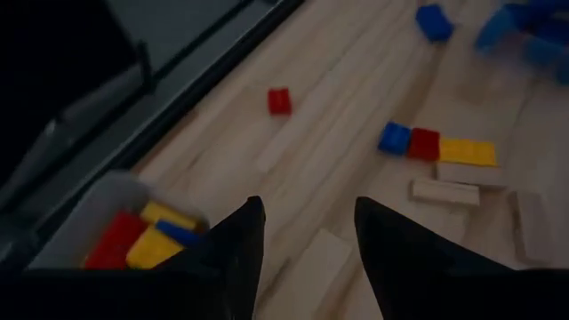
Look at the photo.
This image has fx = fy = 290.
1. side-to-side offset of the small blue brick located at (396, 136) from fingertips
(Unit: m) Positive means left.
-0.126
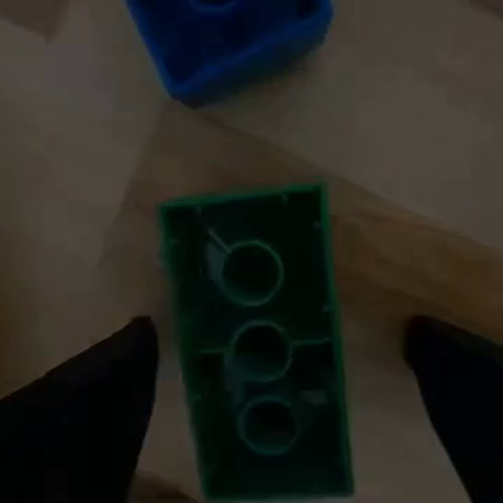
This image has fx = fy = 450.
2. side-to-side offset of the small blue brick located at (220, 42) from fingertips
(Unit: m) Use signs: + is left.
0.015
